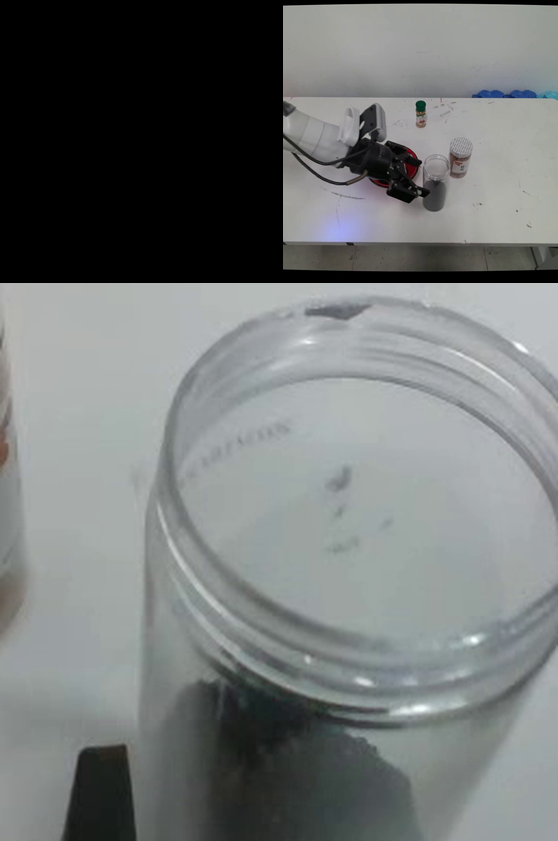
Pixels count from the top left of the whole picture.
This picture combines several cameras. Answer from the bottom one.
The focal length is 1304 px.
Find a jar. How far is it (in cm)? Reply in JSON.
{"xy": [374, 640], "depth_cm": 16.6}
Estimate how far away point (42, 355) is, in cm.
41.8
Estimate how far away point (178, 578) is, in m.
0.179
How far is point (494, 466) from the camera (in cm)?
18.4
